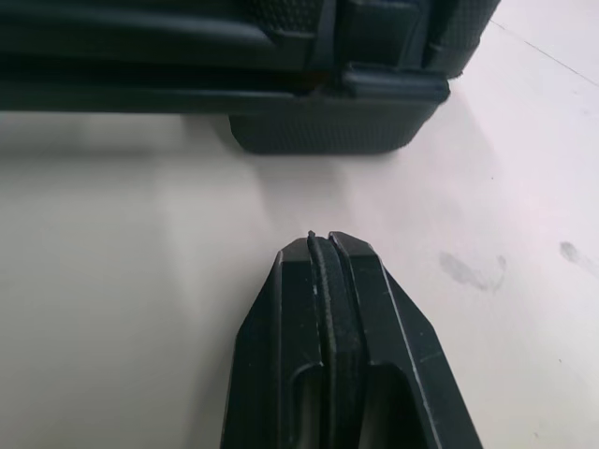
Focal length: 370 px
**Question:** Quick one: the latch near [393, 84] nearer the lens than pixel [416, 346]? True or false?
**Answer:** false

**Question:** Work out how far pixel [471, 133] is from the latch near [393, 84]. [cm]
**Answer:** ~6.5 centimeters

**Question:** How far is pixel [372, 207] from where the picture was taken in cm?
**Answer:** ~11.6 centimeters

**Question:** Which is farther out, pixel [401, 296] or pixel [471, 133]?
**Answer:** pixel [471, 133]

